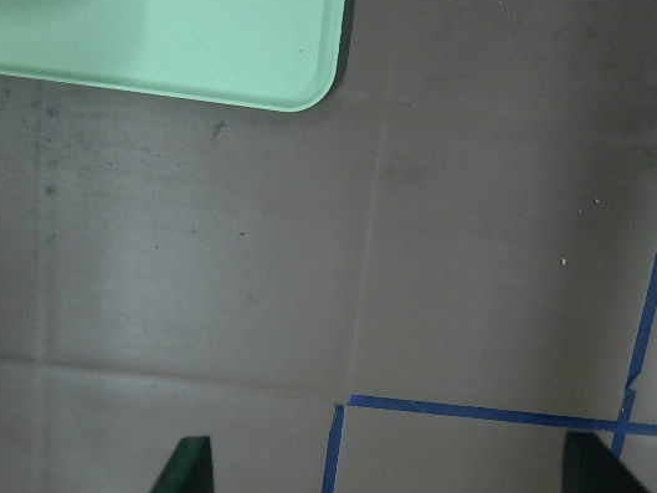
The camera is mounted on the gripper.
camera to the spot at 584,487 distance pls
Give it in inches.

5.2 inches

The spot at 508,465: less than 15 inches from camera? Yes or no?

no

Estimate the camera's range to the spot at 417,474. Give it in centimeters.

48.6 centimeters

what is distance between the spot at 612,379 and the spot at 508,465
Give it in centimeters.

11.2 centimeters

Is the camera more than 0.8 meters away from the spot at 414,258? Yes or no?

no

